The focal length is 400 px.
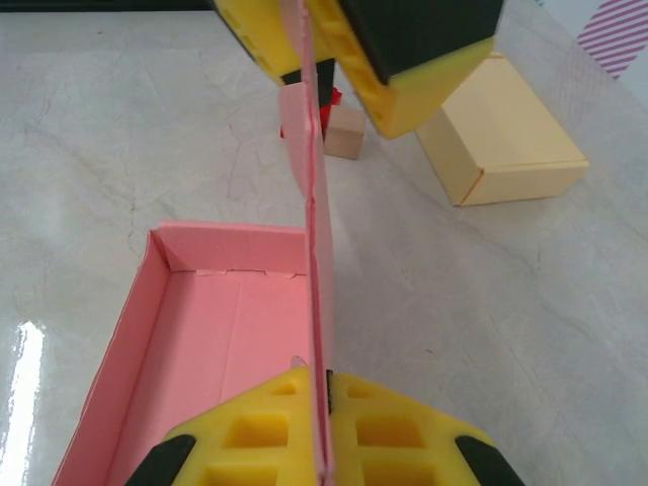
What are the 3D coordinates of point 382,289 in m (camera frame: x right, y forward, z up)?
(0.044, 0.276, -0.031)

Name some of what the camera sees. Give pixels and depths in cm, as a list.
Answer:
- closed tan cardboard box (501, 142): 31.7 cm
- small wooden block (346, 132): 31.9 cm

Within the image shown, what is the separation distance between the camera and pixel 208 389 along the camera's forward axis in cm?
21.6

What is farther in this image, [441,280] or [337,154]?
[337,154]

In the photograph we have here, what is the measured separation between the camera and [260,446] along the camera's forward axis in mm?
71

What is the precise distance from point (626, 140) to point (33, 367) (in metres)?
0.55

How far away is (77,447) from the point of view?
16.7 centimetres

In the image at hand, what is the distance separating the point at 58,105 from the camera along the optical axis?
33.0 centimetres

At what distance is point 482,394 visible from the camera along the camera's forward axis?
244 mm

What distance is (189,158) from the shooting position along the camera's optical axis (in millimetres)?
318

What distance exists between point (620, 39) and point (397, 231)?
418mm

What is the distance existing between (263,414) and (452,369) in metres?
0.21

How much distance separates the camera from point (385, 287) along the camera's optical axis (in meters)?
0.28

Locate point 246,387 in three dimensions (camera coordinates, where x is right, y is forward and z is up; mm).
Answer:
(-40, 218, -78)

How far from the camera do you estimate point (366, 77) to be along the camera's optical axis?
4.24 inches

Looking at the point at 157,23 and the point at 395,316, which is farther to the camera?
the point at 157,23

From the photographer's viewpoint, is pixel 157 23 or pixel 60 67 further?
pixel 157 23

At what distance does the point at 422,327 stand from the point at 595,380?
0.389ft
